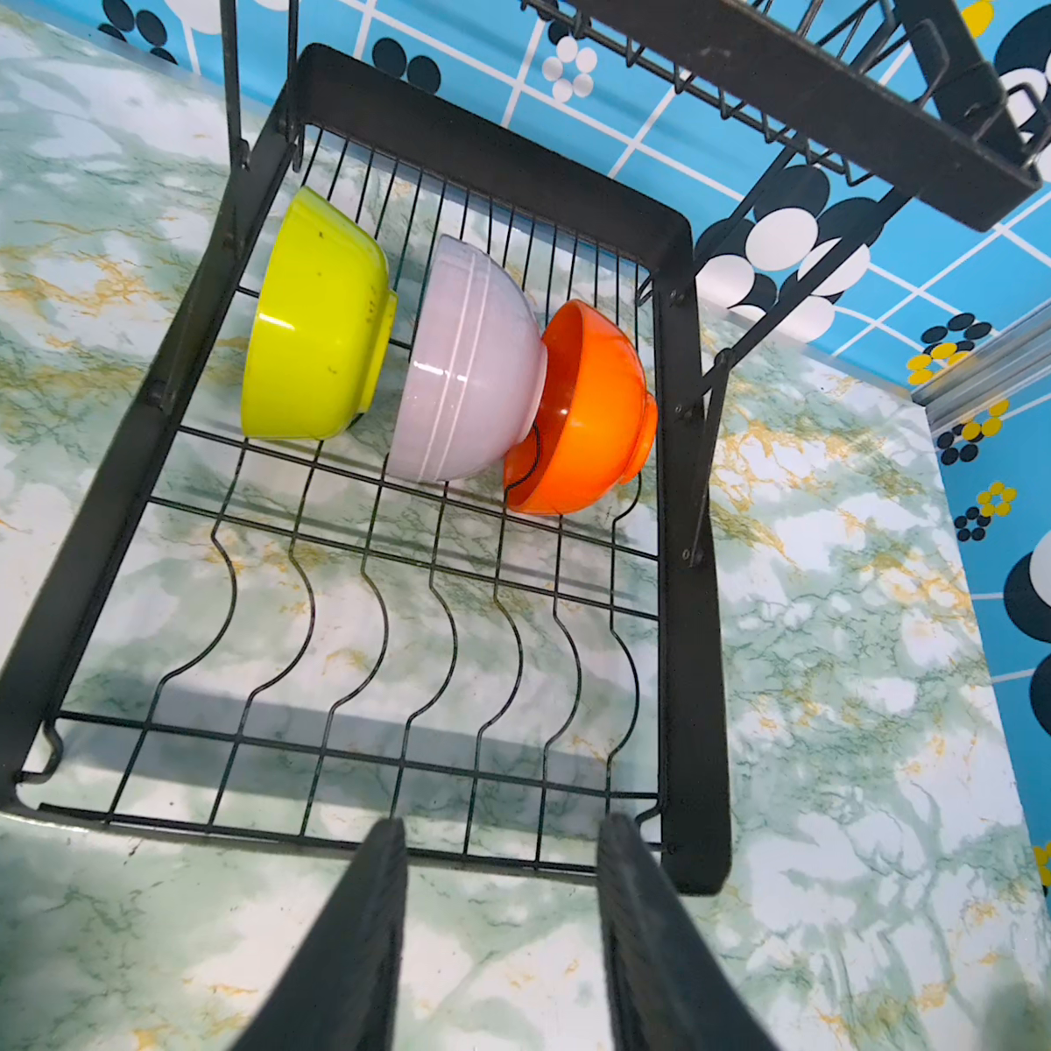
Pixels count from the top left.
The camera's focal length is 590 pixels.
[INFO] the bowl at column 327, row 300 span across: 0.06 m
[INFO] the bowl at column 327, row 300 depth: 0.25 m
